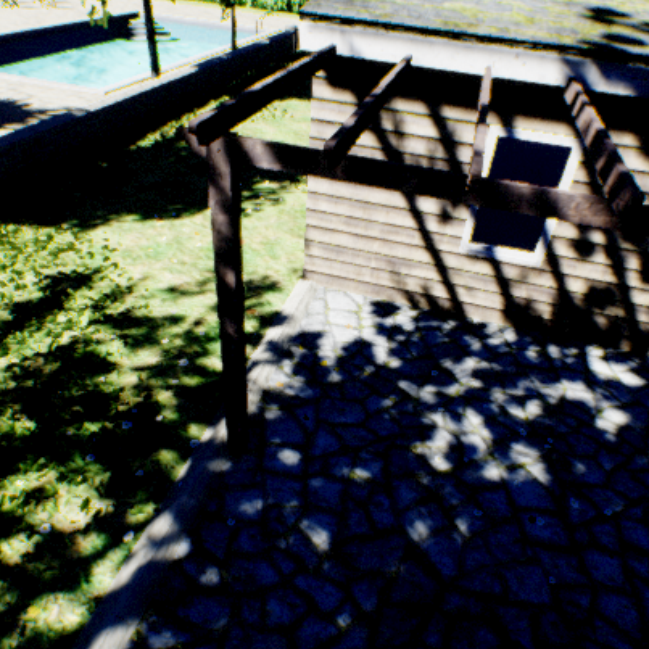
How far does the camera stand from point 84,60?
2458 centimetres

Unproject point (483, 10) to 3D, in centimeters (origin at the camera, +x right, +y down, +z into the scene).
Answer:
(170, -332, 547)

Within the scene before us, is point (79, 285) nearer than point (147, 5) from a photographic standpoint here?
Yes

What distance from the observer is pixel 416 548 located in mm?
4376

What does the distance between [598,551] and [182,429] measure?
405cm

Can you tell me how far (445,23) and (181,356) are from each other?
4558 mm

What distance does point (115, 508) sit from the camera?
178 inches

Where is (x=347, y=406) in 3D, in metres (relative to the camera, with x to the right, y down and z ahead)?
(0.26, 0.92, 5.67)

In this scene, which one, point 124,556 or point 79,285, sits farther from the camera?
point 79,285

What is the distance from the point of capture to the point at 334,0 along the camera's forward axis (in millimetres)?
5526

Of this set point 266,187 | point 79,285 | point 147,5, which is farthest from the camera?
point 147,5

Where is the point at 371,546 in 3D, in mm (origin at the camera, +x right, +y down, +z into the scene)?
(405, 1907, 4367)

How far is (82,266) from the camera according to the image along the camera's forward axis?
7.56 m

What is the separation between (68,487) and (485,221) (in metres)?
8.20

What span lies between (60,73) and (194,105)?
13.1 meters

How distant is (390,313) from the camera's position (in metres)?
7.17

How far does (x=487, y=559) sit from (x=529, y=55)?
4697 millimetres

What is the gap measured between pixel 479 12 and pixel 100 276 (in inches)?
229

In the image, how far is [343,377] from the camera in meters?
6.05

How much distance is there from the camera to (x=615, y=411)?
5.88m

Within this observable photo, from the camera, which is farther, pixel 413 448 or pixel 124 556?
pixel 413 448

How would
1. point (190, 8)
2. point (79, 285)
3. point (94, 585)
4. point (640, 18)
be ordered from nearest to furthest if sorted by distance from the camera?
point (94, 585) < point (640, 18) < point (79, 285) < point (190, 8)

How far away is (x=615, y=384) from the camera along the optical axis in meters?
6.27
